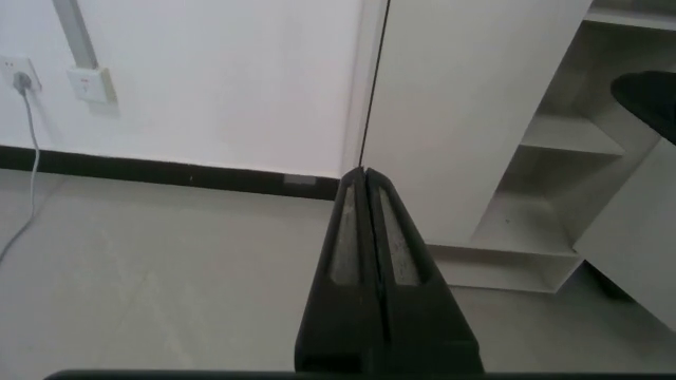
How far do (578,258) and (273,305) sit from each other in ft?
1.797

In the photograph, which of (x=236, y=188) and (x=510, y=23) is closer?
(x=510, y=23)

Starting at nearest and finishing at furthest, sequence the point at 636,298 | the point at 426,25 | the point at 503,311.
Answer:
the point at 426,25 → the point at 636,298 → the point at 503,311

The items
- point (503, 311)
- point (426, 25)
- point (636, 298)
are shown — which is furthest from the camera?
point (503, 311)

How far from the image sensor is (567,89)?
63.2 cm

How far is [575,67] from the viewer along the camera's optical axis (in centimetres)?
60.7

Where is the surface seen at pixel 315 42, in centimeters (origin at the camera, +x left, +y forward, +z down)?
(3.7, 59.9, -26.8)

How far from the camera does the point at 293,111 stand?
0.671 metres

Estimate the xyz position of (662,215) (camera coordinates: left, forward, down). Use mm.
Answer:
(-453, 468, 29)

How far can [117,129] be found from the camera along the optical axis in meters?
0.690

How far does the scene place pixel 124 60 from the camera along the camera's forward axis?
0.615 meters

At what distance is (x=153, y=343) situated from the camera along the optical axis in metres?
0.519

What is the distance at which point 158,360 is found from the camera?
504mm

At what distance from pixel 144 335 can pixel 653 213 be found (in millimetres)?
772

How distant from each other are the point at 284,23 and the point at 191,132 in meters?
0.288

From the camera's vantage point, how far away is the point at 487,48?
389 millimetres

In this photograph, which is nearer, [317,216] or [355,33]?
[355,33]

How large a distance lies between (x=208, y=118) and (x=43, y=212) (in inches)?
14.82

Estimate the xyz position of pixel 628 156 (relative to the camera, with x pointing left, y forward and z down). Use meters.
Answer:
(-0.437, 0.503, -0.057)

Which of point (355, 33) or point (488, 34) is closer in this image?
point (488, 34)

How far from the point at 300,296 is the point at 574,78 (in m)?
0.637

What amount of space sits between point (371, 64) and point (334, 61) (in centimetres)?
23.9

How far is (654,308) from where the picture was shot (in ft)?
1.658
